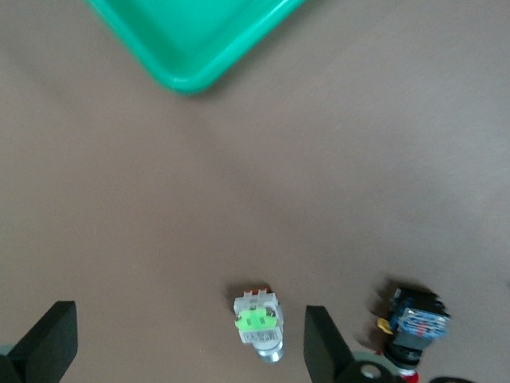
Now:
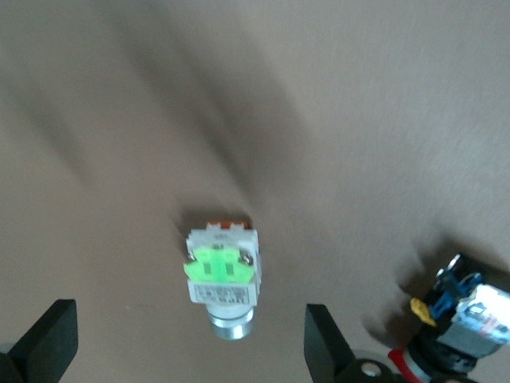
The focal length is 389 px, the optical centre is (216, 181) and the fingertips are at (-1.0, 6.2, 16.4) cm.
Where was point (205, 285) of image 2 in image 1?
[249, 331]
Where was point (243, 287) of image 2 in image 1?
[272, 329]
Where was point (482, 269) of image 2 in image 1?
[411, 295]
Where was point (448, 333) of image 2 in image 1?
[398, 338]
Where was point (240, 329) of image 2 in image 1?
[276, 354]
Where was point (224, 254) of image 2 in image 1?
[257, 312]
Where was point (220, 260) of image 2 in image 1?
[255, 316]
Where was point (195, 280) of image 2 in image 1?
[243, 329]
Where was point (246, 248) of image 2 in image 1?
[270, 306]
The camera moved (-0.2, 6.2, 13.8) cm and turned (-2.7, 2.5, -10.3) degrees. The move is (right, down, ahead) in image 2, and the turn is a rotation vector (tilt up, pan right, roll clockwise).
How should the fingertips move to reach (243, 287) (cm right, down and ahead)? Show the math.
Same point in image 1: (272, 329)
Lens distortion: small
Without the rotation = (272, 329) rotated by (2.7, -2.5, 10.3) degrees = (229, 314)
Disparity in y = 314 − 287 = 27 px
Pixels from centre = 314 − 181 = 133 px
Depth = (focal length × move down − pixels from centre × move ahead) ÷ disparity = (389 × 6.2 − 133 × 13.8) ÷ 27 = (2411.8 − 1835.4) ÷ 27 = 576.4 ÷ 27 = 21.3 cm
Right of the camera = (x − centre x) × depth ÷ focal length = (243 − 216) × 21.3 ÷ 389 = 1.5 cm
Down from the camera = (y − centre y) × depth ÷ focal length = (287 − 181) × 21.3 ÷ 389 = 5.8 cm
From the fingertips = (right, down, depth) − fingertips = (1.5, 5.8, 21.3) − (-1.0, 6.2, 16.4) = (2.5, -0.4, 4.9) cm
Between the fingers? no
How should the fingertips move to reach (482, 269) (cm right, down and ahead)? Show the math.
Same point in image 1: (411, 295)
Lens distortion: small
Without the rotation = (411, 295) rotated by (2.7, -2.5, 10.3) degrees = (367, 304)
Disparity in x = 367 − 482 = -115 px
Pixels from centre = 367 − 216 = 151 px
Depth = (focal length × move right − pixels from centre × move ahead) ÷ disparity = (389 × (-0.2) − 151 × 13.8) ÷ (-115) = (-77.8 − 2083.8) ÷ (-115) = -2161.6 ÷ (-115) = 18.8 cm
Right of the camera ≈ 13.0 cm
Down from the camera ≈ 4.3 cm
From the fingertips = (right, down, depth) − fingertips = (13.0, 4.3, 18.8) − (-1.0, 6.2, 16.4) = (14.0, -1.9, 2.4) cm
Between the fingers? no
